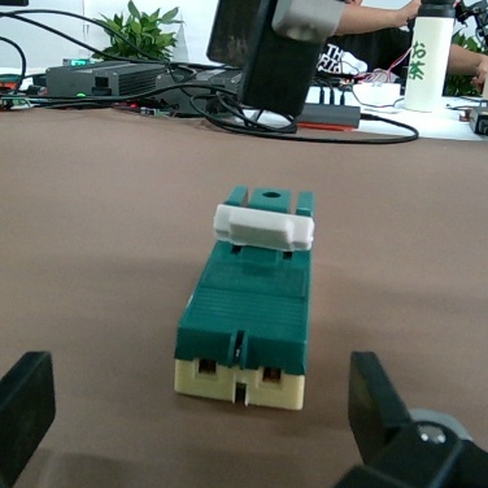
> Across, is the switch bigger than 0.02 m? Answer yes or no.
yes
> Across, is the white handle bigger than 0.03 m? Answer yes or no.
no
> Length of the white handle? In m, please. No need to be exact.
0.04 m
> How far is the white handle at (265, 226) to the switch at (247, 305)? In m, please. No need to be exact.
0.03 m
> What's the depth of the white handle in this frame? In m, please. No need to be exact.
0.19 m
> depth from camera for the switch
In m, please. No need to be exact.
0.18 m
